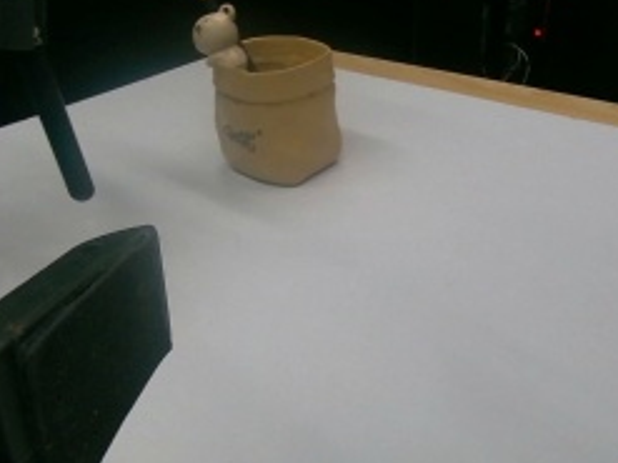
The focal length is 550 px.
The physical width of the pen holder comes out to 74 mm.
